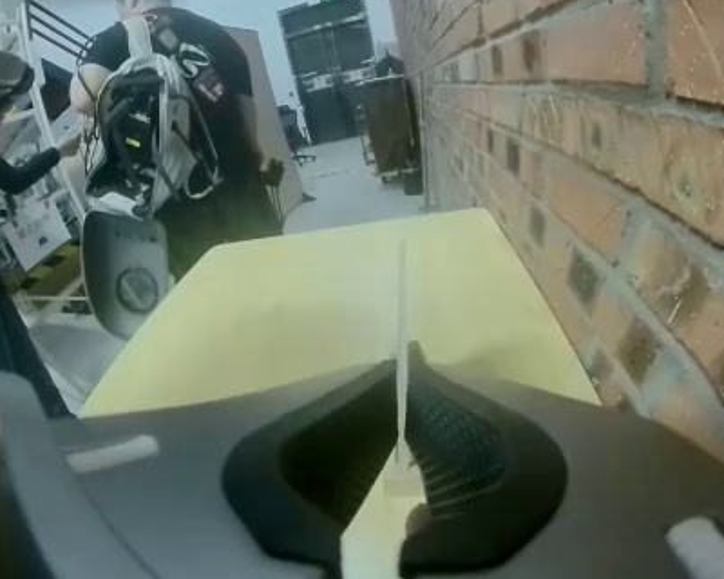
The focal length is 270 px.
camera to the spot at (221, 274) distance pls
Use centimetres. 50
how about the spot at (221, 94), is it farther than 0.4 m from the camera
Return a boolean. true
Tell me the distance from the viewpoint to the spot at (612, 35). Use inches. 3
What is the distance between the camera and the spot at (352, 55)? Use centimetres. 372
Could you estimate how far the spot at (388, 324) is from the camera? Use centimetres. 33
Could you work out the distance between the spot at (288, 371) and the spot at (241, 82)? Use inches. 40
